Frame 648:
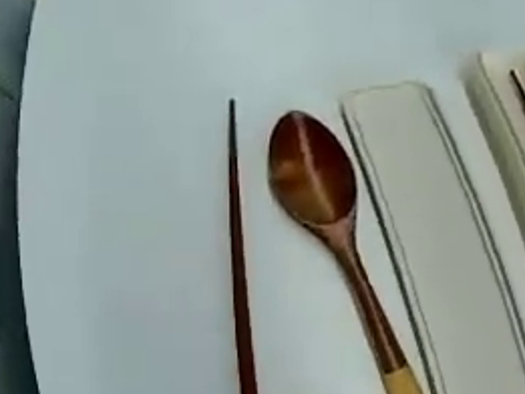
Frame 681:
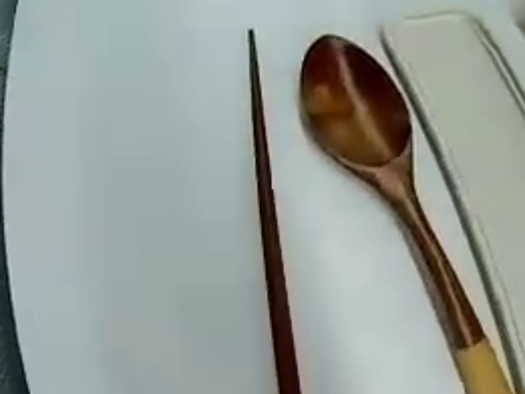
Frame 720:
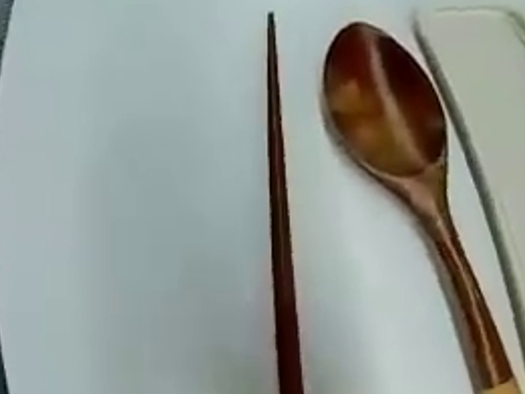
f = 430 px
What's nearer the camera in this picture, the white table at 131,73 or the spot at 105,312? the spot at 105,312
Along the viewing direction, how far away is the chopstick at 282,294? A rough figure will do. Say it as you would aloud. thirteen centimetres
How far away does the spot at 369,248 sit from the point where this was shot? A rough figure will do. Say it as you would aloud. fourteen centimetres
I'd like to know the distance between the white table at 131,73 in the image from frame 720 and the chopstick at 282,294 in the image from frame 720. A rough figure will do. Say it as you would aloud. eleven centimetres
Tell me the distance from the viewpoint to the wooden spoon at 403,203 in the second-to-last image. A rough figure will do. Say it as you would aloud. fifteen centimetres
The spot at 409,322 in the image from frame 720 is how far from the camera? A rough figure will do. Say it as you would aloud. thirteen centimetres
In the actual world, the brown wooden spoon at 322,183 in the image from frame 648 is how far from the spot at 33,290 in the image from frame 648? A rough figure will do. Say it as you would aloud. sixteen centimetres
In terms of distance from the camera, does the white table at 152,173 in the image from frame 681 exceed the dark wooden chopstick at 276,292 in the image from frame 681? yes
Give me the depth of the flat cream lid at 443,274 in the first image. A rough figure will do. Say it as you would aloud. nineteen centimetres
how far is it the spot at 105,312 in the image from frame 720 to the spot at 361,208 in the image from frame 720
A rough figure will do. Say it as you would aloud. ten centimetres
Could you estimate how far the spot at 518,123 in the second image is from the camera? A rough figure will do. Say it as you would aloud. seventeen centimetres
